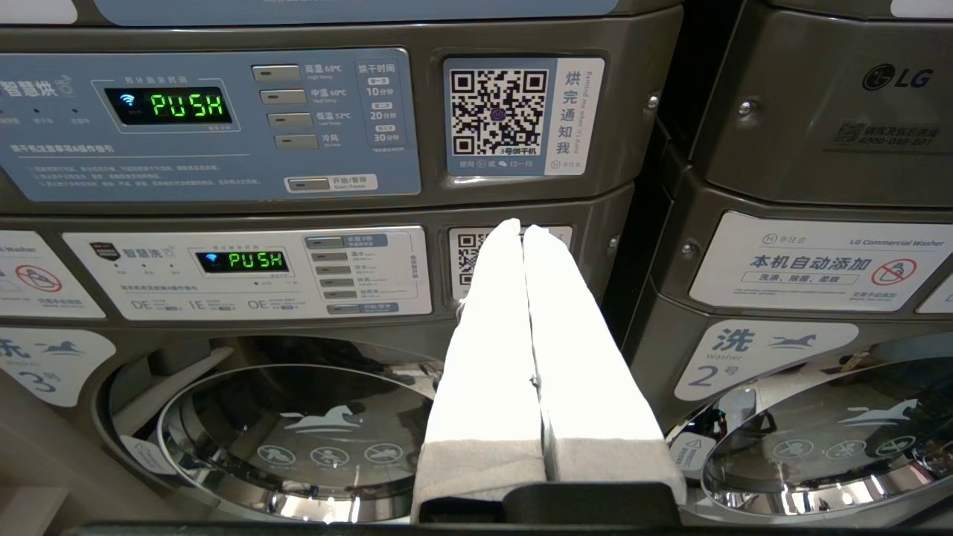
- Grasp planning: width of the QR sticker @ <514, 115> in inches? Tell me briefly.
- The estimated width of the QR sticker @ <514, 115> is 3.9 in.
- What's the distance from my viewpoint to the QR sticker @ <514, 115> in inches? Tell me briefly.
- The estimated depth of the QR sticker @ <514, 115> from the camera is 12.6 in.
